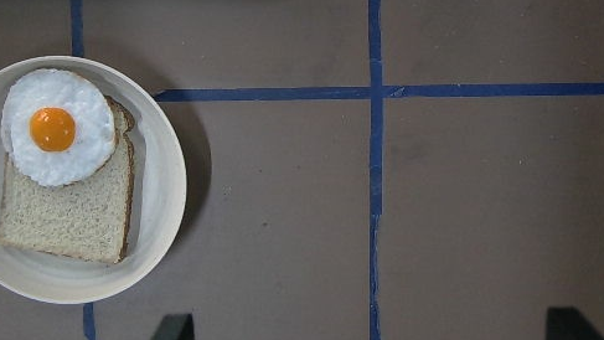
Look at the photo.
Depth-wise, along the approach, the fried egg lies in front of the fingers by 11.4 inches.
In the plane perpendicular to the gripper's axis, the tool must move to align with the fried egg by 8.6 inches left and 0.9 inches up.
